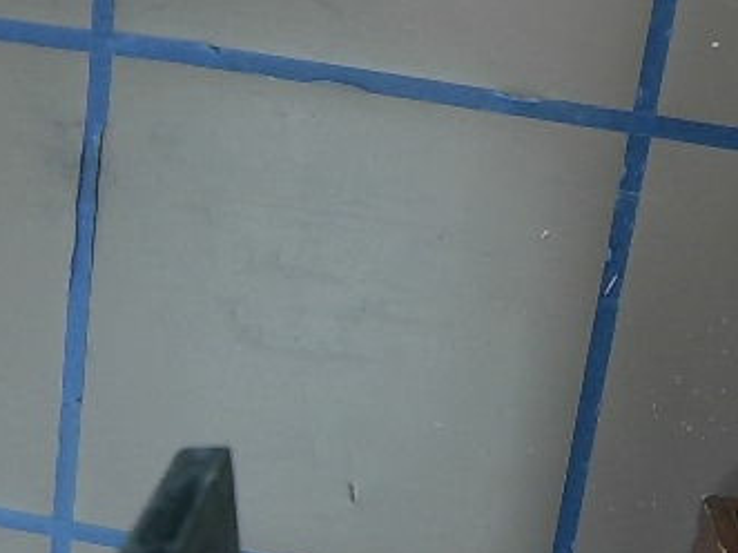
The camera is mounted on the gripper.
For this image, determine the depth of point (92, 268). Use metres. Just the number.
0.49
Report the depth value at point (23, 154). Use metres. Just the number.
0.48
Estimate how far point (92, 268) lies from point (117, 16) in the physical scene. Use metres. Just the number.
0.11
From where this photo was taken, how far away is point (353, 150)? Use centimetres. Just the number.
45
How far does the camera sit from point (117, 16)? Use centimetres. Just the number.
46
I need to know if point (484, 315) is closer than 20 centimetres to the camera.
No
